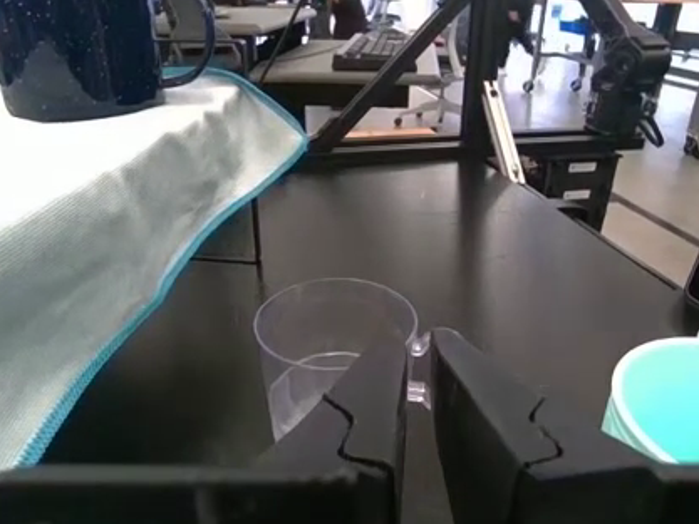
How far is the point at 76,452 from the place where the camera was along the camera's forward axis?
286mm

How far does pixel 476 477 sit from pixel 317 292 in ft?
0.66

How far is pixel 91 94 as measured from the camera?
1.001ft

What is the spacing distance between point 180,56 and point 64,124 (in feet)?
1.07

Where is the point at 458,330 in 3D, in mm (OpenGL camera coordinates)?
(78, -49, -383)

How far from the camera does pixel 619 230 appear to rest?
2843 millimetres

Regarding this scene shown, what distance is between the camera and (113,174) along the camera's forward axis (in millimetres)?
249

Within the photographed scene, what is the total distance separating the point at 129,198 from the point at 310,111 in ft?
2.94

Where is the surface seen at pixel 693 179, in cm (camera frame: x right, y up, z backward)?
(229.2, 54.9, -351.4)

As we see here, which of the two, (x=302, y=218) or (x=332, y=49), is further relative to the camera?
(x=332, y=49)

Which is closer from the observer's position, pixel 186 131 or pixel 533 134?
pixel 186 131

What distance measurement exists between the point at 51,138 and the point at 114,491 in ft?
0.94

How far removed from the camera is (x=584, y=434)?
63 mm

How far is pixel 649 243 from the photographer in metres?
2.70

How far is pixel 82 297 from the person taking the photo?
0.23 meters

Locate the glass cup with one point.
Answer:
(336,359)

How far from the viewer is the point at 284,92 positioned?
1.10 metres

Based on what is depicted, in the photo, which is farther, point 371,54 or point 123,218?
point 371,54
